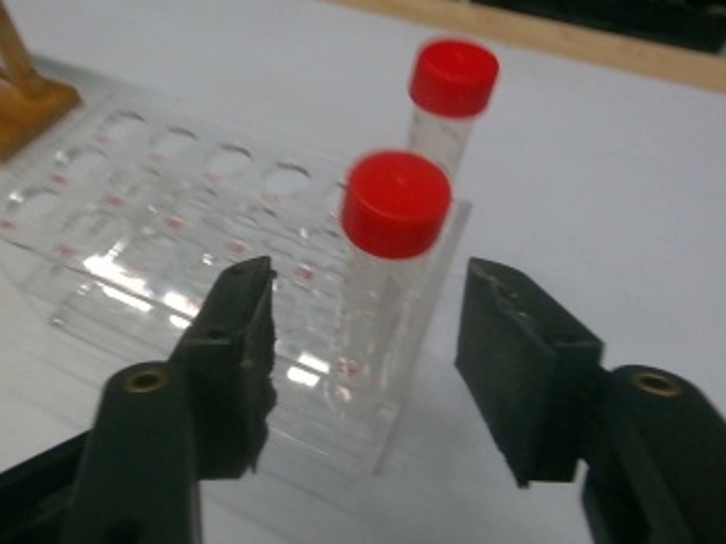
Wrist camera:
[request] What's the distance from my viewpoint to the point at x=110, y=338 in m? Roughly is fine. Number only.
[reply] 0.20
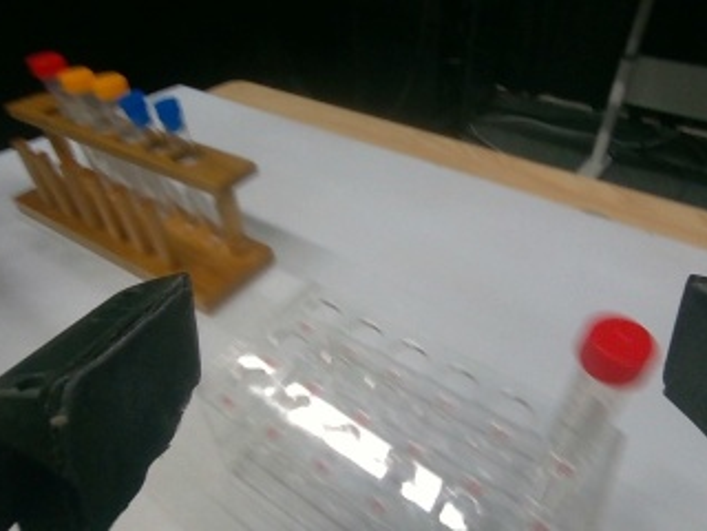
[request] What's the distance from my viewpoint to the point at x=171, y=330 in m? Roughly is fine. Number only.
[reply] 0.08
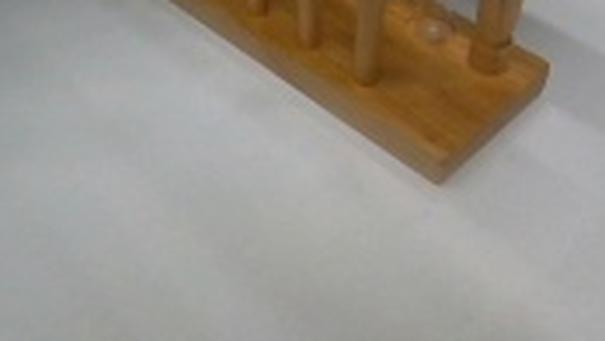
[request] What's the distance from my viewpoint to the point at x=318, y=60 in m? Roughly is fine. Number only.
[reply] 0.30
